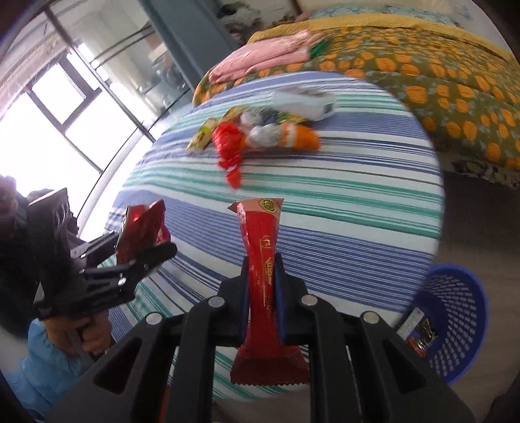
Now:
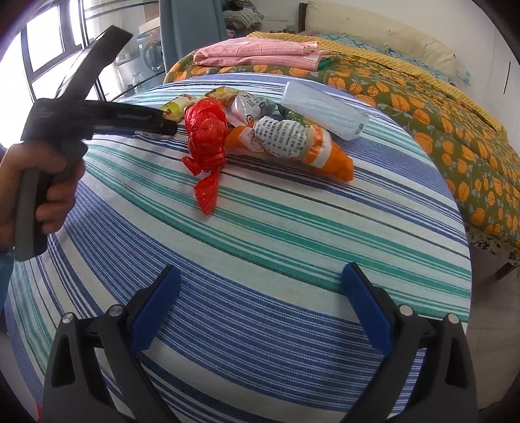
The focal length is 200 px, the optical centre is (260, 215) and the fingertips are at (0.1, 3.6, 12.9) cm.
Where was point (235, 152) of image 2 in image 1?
[245, 151]
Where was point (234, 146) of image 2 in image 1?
[244, 148]
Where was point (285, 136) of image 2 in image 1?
[267, 135]
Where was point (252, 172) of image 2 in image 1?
[259, 160]
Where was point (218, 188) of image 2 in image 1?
[241, 174]
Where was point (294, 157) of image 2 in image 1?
[275, 145]
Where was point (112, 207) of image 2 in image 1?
[184, 201]
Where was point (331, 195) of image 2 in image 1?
[306, 161]
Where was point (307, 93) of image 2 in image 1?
[286, 95]
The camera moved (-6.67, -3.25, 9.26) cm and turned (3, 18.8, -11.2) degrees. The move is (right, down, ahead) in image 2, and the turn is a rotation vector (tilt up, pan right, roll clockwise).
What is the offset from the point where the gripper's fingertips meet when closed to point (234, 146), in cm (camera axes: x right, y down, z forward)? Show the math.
Match in image 1: (244, 148)
Lens distortion: small
With the camera's turn undone = (244, 148) rotated by (-3, -18.8, 11.2) degrees = (189, 146)
Parallax in x = 189 - 234 = -45 px
Pixels from centre = 189 - 260 = -71 px
Depth = (focal length · move right - pixels from centre · move ahead) / parallax = (200 · (-6.67) - (-71) · 9.26) / (-45) = (-1334 - (-657.46)) / (-45) = -676.54 / (-45) = 15.0 cm
Right of the camera ≈ -2.0 cm
Down from the camera ≈ -5.4 cm
From the fingertips = (right, down, depth) - fingertips = (-2.0, -5.4, 15.0) - (0.1, 3.6, 12.9) = (-2.1, -9.0, 2.1) cm
Between the fingers? no
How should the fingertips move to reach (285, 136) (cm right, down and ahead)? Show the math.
Match in image 1: (267, 135)
Lens distortion: small
With the camera's turn undone = (267, 135) rotated by (-3, -18.8, 11.2) degrees = (216, 141)
Parallax in x = 216 - 285 = -69 px
Pixels from centre = 216 - 260 = -44 px
Depth = (focal length · move right - pixels from centre · move ahead) / parallax = (200 · (-6.67) - (-44) · 9.26) / (-69) = (-1334 - (-407.44)) / (-69) = -926.56 / (-69) = 13.4 cm
Right of the camera ≈ 1.8 cm
Down from the camera ≈ -5.6 cm
From the fingertips = (right, down, depth) - fingertips = (1.8, -5.6, 13.4) - (0.1, 3.6, 12.9) = (1.7, -9.2, 0.5) cm
Between the fingers? no
